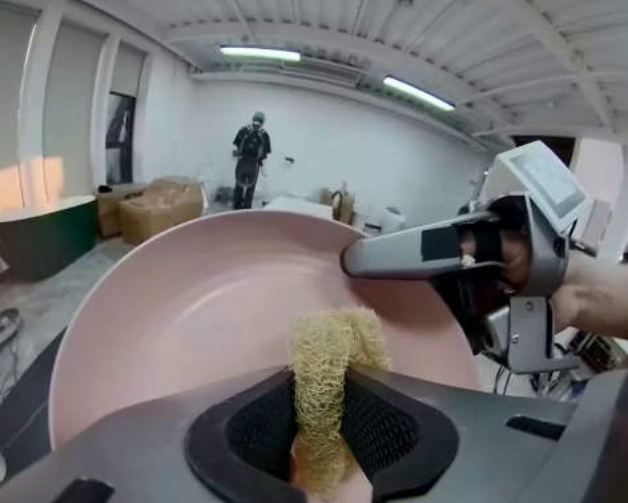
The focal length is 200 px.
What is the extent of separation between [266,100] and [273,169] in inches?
55.37

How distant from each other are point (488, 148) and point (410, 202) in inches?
88.26

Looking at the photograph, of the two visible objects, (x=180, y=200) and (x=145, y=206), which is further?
(x=180, y=200)

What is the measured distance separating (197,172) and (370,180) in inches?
146.45

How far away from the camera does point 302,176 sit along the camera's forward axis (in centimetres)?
411.3

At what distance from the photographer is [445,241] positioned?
0.104 metres

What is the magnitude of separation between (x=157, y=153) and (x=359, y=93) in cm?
372.9

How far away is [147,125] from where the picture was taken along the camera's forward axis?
95.46 inches

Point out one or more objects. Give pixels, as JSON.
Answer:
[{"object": "pink plate", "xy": [174, 312]}, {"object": "yellow mesh scrubber", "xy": [330, 358]}]

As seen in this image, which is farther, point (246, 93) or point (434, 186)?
point (434, 186)

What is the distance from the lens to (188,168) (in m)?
3.777

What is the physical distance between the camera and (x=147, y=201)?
1753mm

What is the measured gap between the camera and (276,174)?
4.078 meters

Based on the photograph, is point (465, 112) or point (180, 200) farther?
point (465, 112)

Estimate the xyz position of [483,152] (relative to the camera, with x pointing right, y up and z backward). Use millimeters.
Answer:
(4049, 2461, -3773)

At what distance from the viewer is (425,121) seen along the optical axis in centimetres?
335.3

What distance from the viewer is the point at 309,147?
3.877m

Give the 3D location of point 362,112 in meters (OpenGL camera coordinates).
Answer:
(0.956, 2.792, -3.581)
